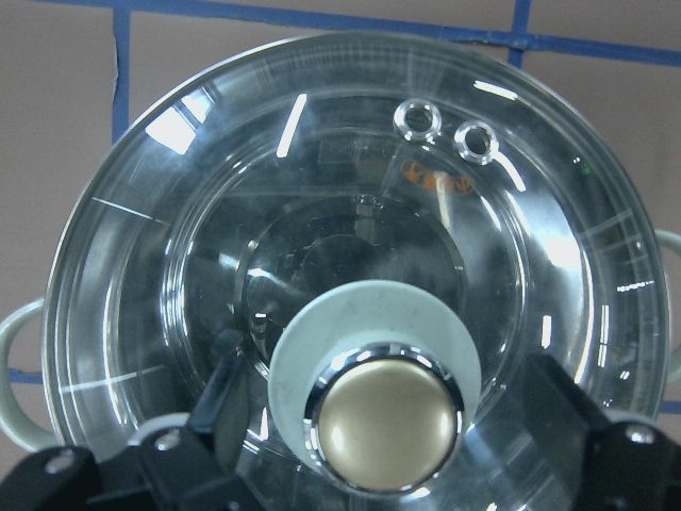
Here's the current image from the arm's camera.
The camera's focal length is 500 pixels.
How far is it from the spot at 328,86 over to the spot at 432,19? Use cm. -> 15.9
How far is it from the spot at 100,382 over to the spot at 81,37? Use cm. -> 21.8
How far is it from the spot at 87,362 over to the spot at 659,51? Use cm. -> 36.4
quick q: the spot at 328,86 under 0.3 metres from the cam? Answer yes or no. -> Yes.
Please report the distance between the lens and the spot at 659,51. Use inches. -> 12.4
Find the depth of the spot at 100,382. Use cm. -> 19.0
